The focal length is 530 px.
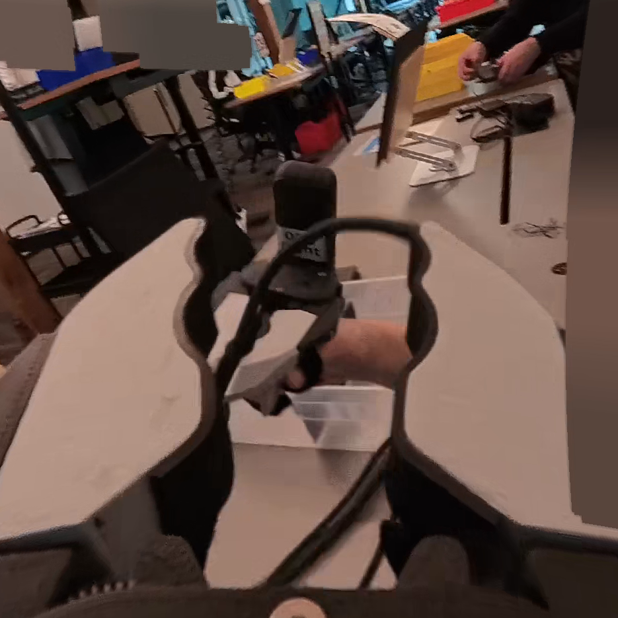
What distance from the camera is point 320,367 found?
1.210 ft

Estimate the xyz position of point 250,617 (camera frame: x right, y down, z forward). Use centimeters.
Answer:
(-0.6, 2.9, 5.4)

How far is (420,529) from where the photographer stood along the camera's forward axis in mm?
75

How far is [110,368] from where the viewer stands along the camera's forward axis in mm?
85

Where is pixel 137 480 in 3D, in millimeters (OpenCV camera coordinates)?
(-22, 21, 70)

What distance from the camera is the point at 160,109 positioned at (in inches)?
181.43

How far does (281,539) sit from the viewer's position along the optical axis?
0.539 m

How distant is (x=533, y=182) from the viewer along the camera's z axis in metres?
1.122

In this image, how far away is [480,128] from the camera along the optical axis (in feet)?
5.092

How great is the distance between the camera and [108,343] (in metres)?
0.090

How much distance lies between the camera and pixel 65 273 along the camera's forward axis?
109.26 inches
